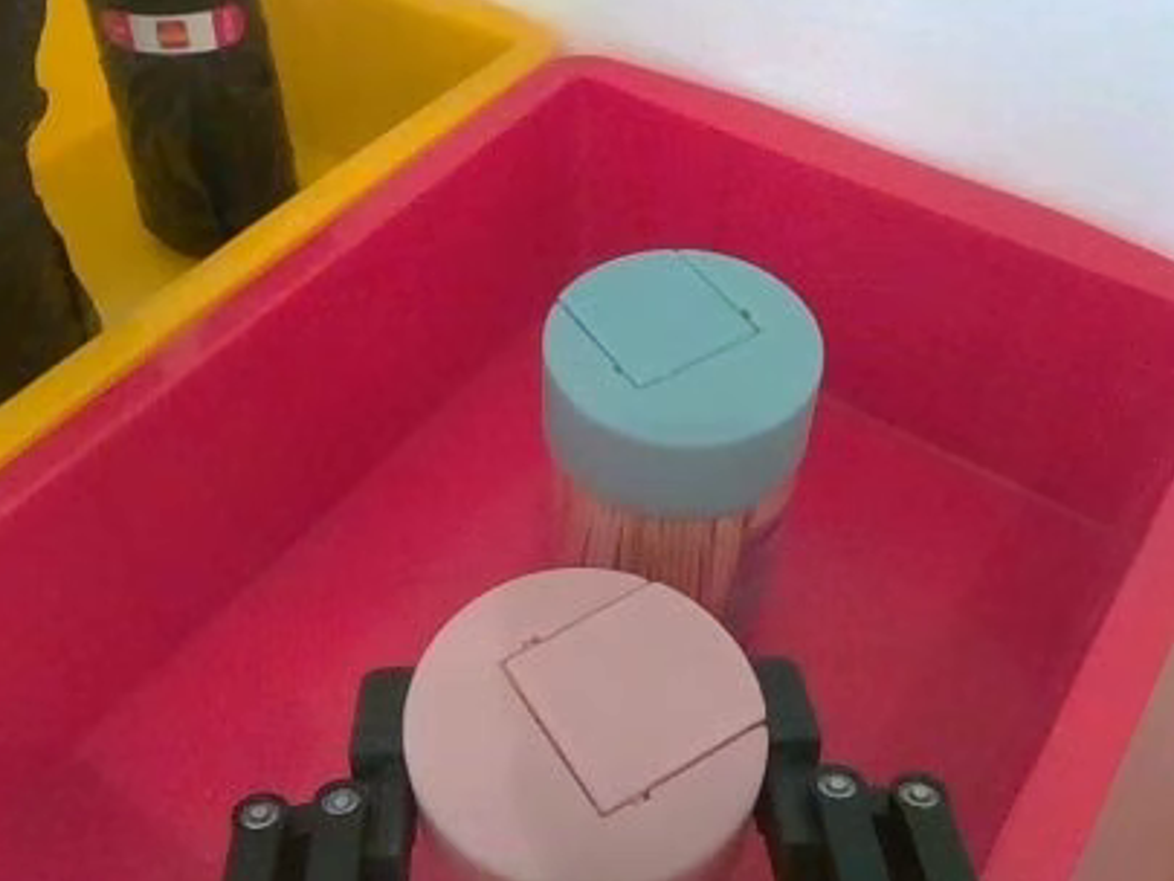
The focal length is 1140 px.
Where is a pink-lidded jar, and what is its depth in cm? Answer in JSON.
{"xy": [587, 734], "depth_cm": 14.6}
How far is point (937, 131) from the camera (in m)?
0.26
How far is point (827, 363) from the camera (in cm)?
29.0
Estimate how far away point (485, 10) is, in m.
0.31
